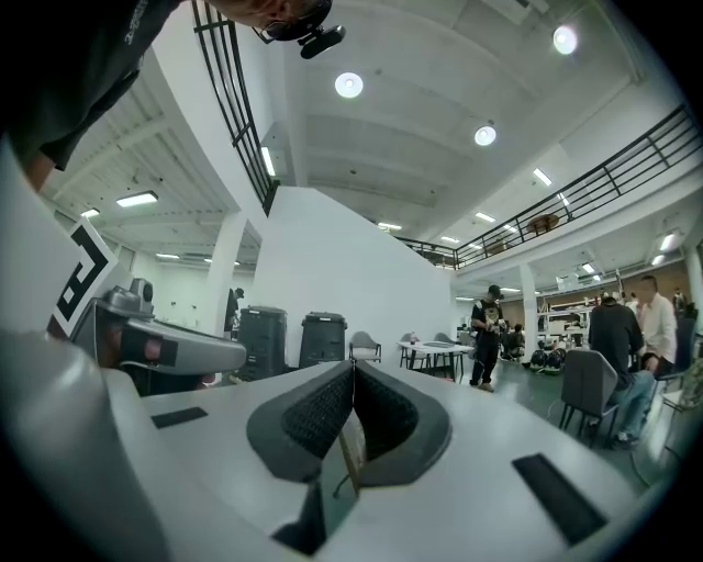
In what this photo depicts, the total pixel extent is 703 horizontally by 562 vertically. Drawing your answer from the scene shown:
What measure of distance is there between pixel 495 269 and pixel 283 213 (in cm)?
518.2

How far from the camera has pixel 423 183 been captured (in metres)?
5.331

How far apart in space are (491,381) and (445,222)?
5.664 m

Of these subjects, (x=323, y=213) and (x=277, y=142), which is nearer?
(x=323, y=213)

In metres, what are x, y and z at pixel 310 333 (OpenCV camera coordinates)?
(-0.525, 0.659, 1.960)

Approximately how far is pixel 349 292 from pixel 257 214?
207.5 cm

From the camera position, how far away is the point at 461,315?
279.66 inches

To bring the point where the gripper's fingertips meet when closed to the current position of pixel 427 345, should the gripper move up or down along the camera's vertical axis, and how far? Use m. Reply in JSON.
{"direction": "down", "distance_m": 0.745}

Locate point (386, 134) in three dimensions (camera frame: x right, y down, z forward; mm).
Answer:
(960, -4210, 3833)

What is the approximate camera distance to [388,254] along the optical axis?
10.326 ft

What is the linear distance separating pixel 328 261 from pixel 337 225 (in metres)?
0.748

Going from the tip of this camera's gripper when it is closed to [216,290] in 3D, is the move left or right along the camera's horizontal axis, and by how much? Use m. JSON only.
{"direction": "left", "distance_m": 1.637}

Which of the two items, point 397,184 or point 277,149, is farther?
point 397,184

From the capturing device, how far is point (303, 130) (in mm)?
3743

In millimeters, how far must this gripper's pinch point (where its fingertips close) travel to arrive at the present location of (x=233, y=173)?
2543

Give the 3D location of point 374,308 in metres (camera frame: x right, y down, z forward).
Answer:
(0.371, 0.512, 2.864)

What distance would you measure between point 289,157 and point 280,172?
153.8 cm

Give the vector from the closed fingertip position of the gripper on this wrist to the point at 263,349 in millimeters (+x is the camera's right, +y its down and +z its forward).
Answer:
(-1072, 786, 1659)

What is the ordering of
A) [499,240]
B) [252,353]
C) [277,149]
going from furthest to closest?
[277,149] > [499,240] > [252,353]

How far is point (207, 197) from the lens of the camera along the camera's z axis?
6.325 ft

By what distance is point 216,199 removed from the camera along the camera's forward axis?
2004 millimetres

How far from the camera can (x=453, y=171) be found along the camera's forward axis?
4581 millimetres

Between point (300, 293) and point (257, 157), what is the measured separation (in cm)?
266.2

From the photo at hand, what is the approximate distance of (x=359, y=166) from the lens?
4.958m

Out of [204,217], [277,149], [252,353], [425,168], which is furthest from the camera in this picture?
[425,168]

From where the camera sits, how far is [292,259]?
279.0 cm

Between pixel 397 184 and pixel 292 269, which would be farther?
pixel 397 184
